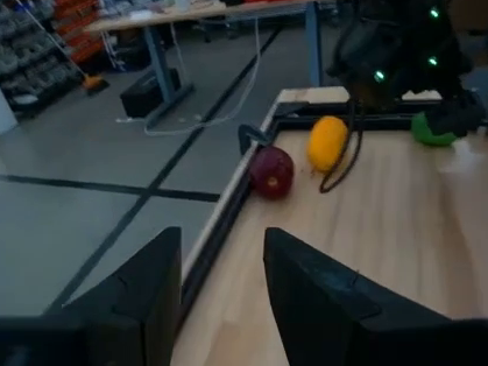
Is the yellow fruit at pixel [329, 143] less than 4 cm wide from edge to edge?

nope

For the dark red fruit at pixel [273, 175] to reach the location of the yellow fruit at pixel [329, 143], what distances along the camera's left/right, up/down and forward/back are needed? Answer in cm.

9.2 right; 4.8 up; 3.7 forward

